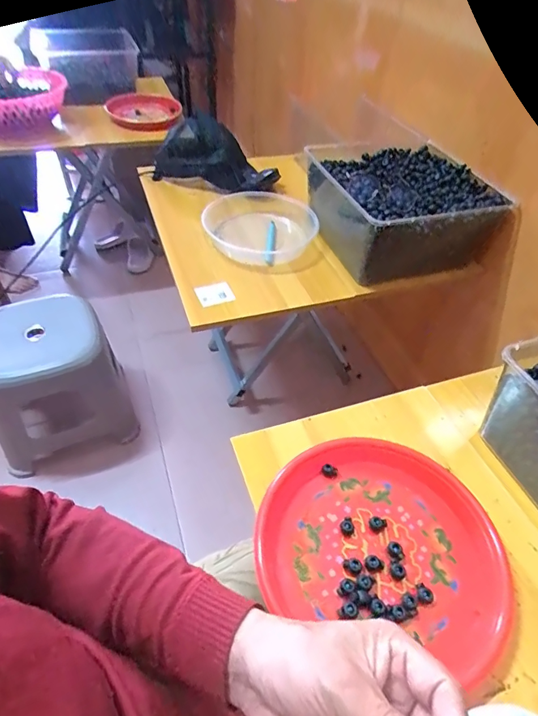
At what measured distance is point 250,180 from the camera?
3.328 feet

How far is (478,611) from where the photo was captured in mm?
432

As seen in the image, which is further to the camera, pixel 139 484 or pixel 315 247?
pixel 139 484

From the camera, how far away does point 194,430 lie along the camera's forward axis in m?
1.226

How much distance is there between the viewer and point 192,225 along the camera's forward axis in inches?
45.75

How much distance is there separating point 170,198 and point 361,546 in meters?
0.931

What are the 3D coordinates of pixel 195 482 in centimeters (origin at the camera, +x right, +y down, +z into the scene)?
(-20.0, 34.0, 117.3)

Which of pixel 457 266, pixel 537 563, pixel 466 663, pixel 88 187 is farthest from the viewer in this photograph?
pixel 88 187

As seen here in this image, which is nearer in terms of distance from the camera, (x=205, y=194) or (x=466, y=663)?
(x=466, y=663)

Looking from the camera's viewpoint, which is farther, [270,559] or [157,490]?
[157,490]

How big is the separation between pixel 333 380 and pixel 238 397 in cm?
30.1

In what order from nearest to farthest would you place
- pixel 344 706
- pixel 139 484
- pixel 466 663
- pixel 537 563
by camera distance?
pixel 344 706 → pixel 466 663 → pixel 537 563 → pixel 139 484

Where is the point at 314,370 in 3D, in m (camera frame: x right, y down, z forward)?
(0.134, 0.037, 1.259)

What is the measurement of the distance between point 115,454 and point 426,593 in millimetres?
831

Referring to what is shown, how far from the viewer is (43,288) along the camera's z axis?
1.581 m

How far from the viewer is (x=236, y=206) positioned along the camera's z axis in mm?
931

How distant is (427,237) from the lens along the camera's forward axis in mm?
748

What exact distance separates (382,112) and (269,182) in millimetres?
314

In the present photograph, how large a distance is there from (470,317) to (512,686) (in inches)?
37.98

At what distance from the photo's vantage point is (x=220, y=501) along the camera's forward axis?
1.165 meters

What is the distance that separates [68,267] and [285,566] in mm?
1457

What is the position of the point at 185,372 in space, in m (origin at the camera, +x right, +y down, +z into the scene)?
(-0.251, 0.045, 1.288)

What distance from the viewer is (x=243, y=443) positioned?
1.828 feet
